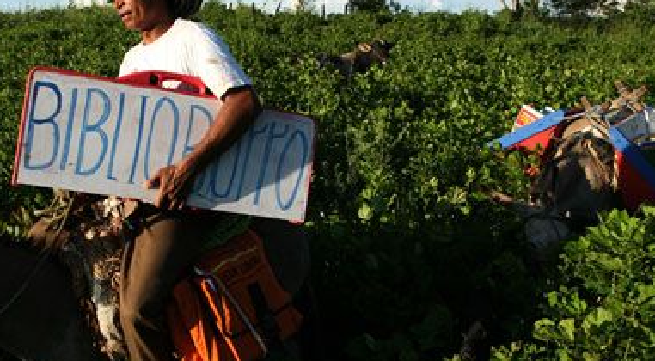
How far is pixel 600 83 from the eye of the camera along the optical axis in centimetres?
909

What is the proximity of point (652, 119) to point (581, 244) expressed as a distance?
2.71 metres

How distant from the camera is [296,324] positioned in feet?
9.36

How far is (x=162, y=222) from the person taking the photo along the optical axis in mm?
2518

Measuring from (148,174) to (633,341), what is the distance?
2350 millimetres

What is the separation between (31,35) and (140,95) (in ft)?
48.5

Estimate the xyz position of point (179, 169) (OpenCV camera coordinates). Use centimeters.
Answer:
(-62, -5, 238)

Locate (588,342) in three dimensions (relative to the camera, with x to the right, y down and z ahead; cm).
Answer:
(118, 74, 279)

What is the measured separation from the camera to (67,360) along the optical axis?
2.63 meters

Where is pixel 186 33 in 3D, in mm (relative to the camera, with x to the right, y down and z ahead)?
(-625, -652, 2519)

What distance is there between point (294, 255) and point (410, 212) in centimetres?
147

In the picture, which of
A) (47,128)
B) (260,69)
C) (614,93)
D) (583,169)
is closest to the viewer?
(47,128)

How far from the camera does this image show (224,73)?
7.86 ft

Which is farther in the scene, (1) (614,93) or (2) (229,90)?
(1) (614,93)

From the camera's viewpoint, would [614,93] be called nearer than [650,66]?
Yes

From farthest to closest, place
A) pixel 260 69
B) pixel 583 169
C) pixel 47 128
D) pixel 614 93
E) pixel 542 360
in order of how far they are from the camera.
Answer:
pixel 260 69 → pixel 614 93 → pixel 583 169 → pixel 542 360 → pixel 47 128

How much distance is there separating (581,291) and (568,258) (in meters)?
0.43

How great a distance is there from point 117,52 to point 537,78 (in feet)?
26.3

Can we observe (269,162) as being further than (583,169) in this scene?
No

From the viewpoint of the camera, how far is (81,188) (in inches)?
93.3

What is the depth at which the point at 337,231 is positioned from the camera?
12.8 ft

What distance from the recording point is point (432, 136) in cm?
622

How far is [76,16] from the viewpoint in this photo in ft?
61.4
